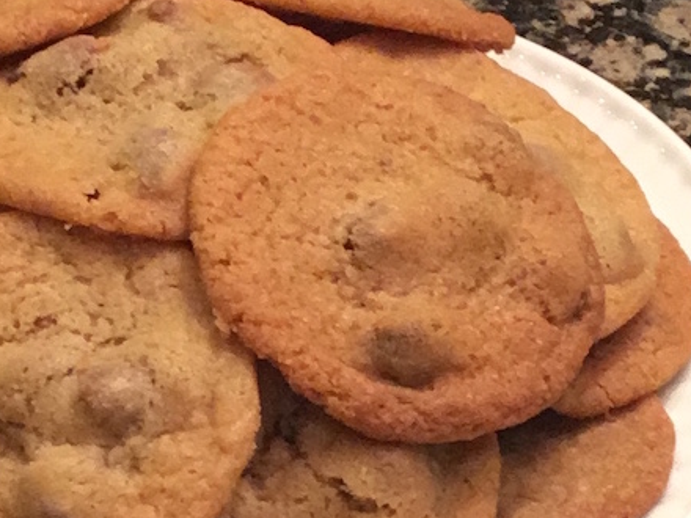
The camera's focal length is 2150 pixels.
Can I get the width of the round cookie at 393,255? Round it. Write numbers in words. Nine centimetres.
